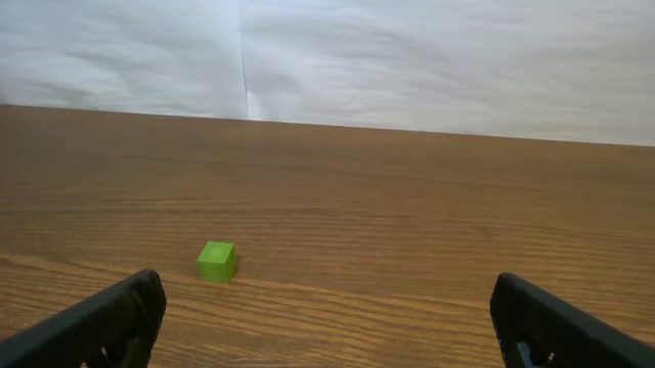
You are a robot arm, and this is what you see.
In the photo, the green cube is found to the left of the gripper.
The approach depth from the fingertips to the green cube is about 6.5 inches.
